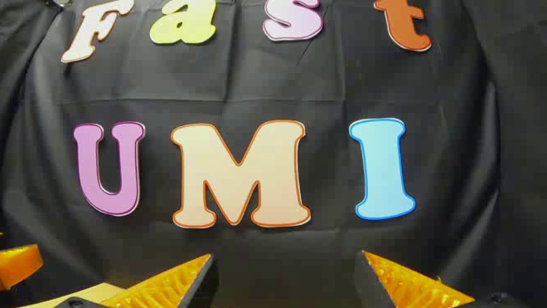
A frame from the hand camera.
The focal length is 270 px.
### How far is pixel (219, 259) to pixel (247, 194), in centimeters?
22.6

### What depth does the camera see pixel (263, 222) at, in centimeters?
67.9

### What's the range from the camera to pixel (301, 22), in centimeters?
79.1

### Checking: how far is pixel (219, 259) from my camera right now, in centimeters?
67.3

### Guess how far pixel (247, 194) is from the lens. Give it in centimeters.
68.8

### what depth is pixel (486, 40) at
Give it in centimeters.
75.6

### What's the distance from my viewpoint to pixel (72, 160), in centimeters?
68.4

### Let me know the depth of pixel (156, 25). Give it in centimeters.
75.5

